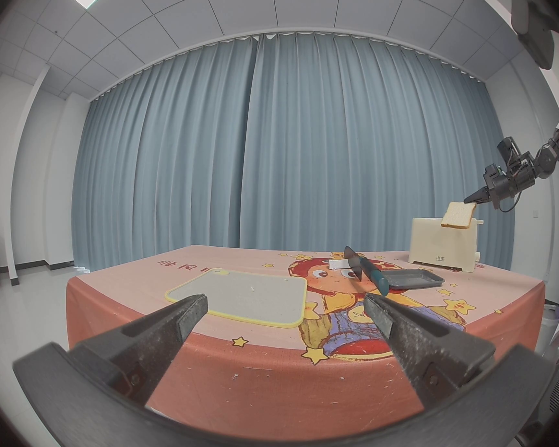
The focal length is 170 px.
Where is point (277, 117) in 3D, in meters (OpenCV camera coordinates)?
(-0.020, -0.833, 1.190)

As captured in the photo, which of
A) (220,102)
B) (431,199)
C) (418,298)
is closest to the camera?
(418,298)

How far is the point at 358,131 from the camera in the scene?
1151mm

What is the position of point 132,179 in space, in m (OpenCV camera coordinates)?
(-1.530, -0.435, 1.371)

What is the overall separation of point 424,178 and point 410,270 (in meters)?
1.218

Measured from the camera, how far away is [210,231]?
1279 mm

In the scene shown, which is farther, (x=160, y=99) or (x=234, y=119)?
(x=160, y=99)

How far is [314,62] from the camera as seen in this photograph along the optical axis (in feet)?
3.803

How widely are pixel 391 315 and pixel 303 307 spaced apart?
21.8cm

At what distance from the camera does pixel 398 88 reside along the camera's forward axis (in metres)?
1.069

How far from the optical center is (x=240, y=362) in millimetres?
154

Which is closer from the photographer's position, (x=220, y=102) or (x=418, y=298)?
(x=418, y=298)

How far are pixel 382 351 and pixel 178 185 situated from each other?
1625 mm

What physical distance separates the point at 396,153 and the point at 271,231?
1170mm

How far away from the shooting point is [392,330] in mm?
67

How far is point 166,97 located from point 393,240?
8.445ft

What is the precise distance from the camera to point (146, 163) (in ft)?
4.435

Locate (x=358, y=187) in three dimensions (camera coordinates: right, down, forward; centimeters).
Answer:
(58.9, -26.2, 117.4)

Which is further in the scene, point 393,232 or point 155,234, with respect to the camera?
point 155,234

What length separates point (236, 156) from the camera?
1.223 metres

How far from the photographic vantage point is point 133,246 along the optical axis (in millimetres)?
1408

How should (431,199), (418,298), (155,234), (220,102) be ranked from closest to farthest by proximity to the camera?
(418,298), (431,199), (220,102), (155,234)

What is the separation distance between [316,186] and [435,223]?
86.6cm
